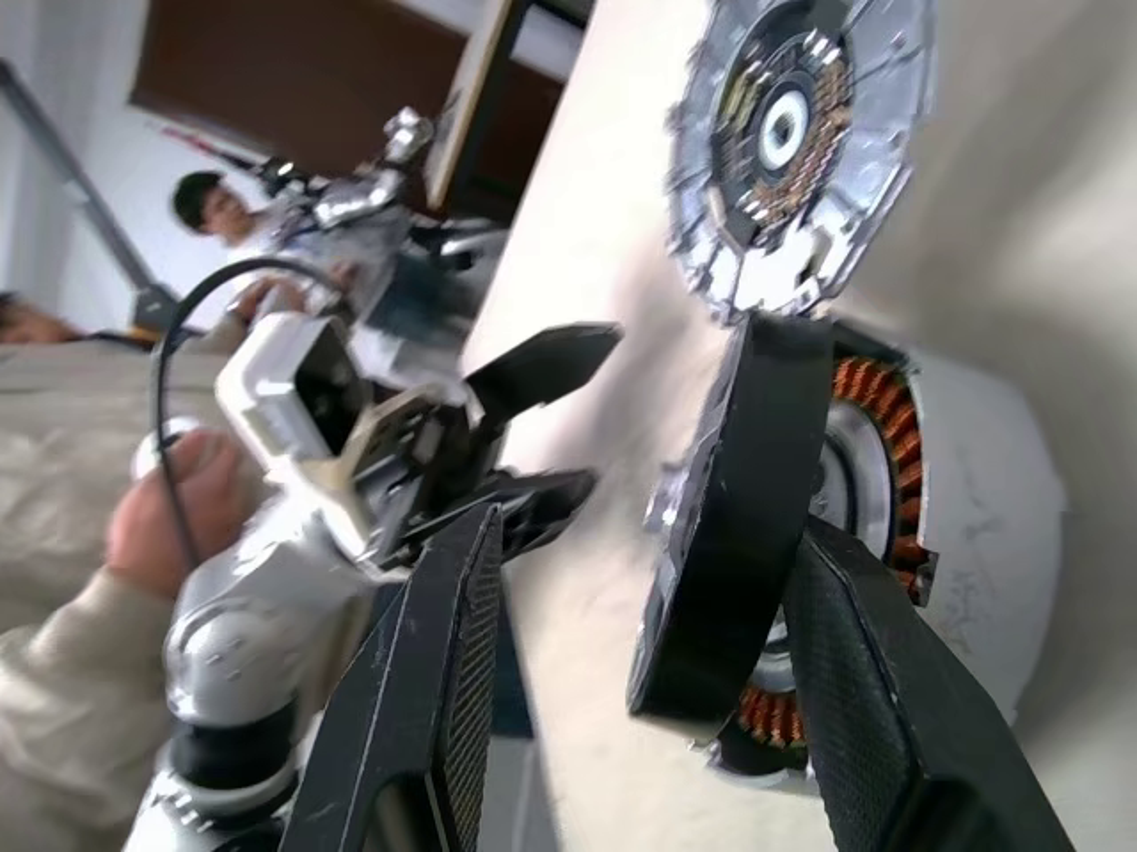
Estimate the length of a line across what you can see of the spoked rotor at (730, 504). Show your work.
Physical size: about 6.0 cm
Endpoints: (661, 725), (789, 317)
Size in the image = sqrt((789 - 661)^2 + (725 - 317)^2) = 428 px
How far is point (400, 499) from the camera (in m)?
0.248
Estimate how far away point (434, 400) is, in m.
0.283
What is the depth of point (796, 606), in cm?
8.8
